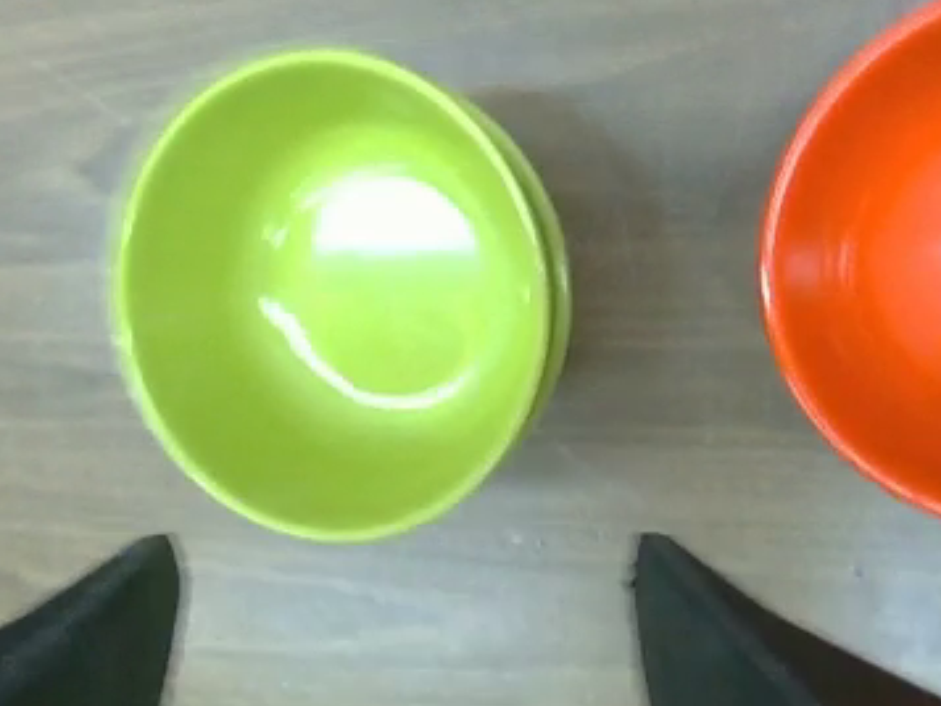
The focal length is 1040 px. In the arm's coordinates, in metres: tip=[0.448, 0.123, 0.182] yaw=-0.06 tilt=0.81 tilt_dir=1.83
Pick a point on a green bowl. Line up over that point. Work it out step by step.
Green bowl: pixel (333, 288)
Where the gripper would land: (599, 427)
Offset right in the picture ≈ -0.067 m
Offset up in the picture ≈ 0.041 m
Picture right, in the arm's axes = (cos(yaw), sin(yaw)) = (cos(-0.06), sin(-0.06)) = (0.998, -0.060)
Picture up, in the arm's axes = (-sin(yaw), cos(yaw)) = (0.060, 0.998)
Move = offset right × picture right + offset up × picture up = -0.067 × (0.998, -0.060) + 0.041 × (0.060, 0.998) = (-0.064, 0.045) m
Goal = tip + move = (0.448, 0.123) + (-0.064, 0.045) = (0.384, 0.168) m
Distance to move = √((-0.064)² + 0.045²) = 0.078 m
Lined up to begin with (within 0.02 m)? 0.078 ≥ 0.02, so no
